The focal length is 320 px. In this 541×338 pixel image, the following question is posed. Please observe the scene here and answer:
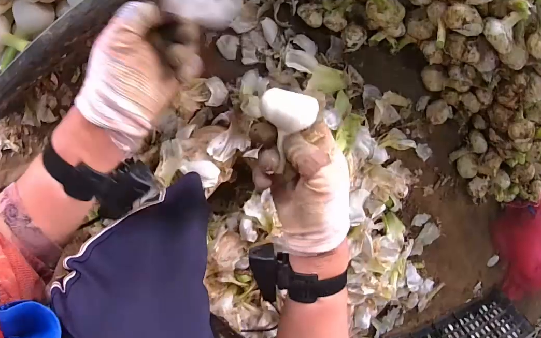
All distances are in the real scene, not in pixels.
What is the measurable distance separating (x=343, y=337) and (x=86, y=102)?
36.4 cm

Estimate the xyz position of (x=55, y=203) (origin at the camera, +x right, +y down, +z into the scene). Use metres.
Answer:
(-0.197, 0.030, 0.245)

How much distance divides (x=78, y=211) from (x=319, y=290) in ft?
0.866

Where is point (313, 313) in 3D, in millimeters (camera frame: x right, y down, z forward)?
(52, 157, 323)

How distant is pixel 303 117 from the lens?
0.958ft

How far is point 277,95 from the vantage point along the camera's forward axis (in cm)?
29.0

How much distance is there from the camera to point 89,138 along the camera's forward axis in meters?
0.241

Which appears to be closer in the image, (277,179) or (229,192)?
(277,179)

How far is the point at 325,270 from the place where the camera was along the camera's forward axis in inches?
12.60

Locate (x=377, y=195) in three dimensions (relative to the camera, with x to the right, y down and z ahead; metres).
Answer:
(0.205, 0.048, 0.581)

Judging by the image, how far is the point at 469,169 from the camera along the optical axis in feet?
1.881

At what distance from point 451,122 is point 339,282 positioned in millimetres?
445

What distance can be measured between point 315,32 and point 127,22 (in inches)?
14.58

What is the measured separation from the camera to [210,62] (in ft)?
1.643

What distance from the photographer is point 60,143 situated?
0.776 ft

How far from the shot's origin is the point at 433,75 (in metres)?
0.501

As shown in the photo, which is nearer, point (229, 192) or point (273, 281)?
point (273, 281)

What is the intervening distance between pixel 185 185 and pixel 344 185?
231 mm

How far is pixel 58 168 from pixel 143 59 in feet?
0.411

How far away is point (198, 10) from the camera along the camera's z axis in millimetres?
241
